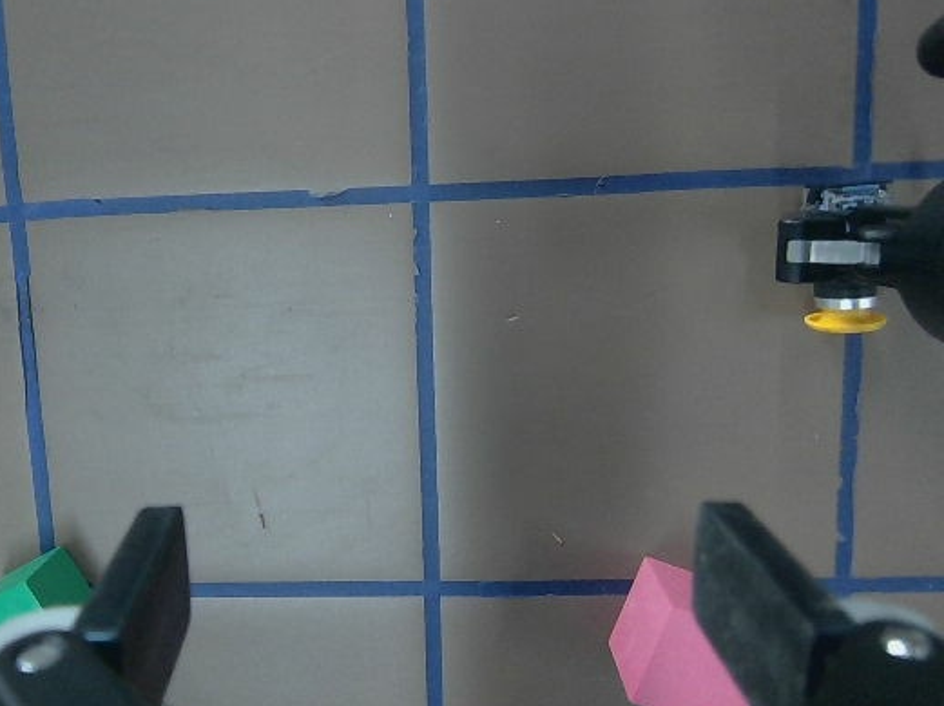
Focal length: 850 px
fingers to the pink cube seen at (x=673, y=670) how far
Roughly is fine. Reply in plain English.
Answer: Measured at the fingertips, my distance to the pink cube seen at (x=673, y=670) is 35 cm.
how should u move the fingers to reach the green cube seen at (x=48, y=581) (side, height, depth)
Roughly is fine. Reply in plain English.
Answer: The arm brings its fingertips to the green cube seen at (x=48, y=581) by translating the gripper 22 cm to the left, 19 cm down and 31 cm forward.
